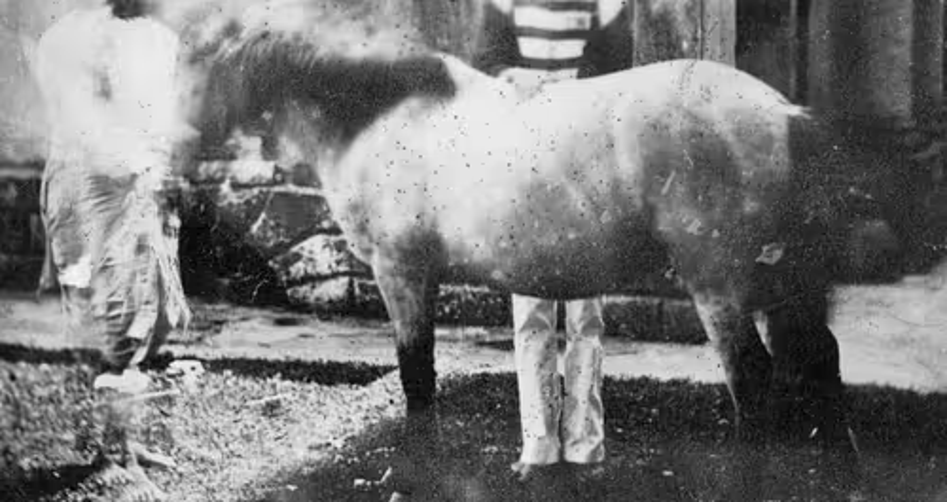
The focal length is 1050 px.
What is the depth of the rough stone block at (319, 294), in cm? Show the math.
Edge pixels: (287, 295), (352, 283)
Actual size ≈ 21.4 cm
Apparent size = √((352 - 287)² + (295 - 283)²) = 66 px
Depth = focal length × actual size / apparent size = 1050 × 21.4 / 66 = 340.5 cm
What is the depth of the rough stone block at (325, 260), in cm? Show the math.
Edge pixels: (269, 260), (369, 275)
Actual size ≈ 32.3 cm
Apparent size = √((369 - 269)² + (275 - 260)²) = 101 px
Depth = focal length × actual size / apparent size = 1050 × 32.3 / 101 = 335.8 cm
